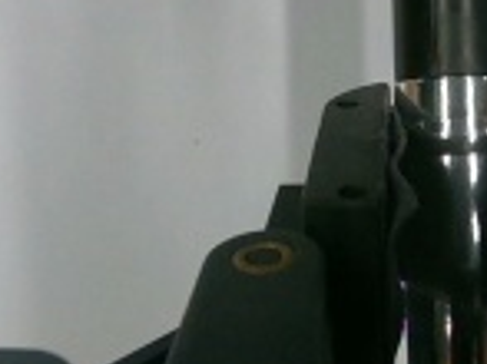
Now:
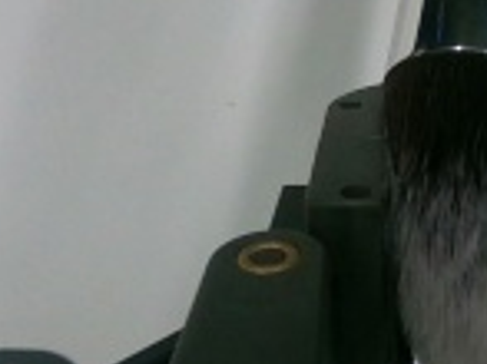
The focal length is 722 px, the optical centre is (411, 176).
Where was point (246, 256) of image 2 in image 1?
on the gripper
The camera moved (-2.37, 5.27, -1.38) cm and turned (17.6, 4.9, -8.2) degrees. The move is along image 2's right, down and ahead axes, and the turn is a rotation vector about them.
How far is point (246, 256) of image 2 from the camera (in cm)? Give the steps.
Same point in image 1: it moves with the camera, so can't triangulate
Depth ≈ 7.8 cm
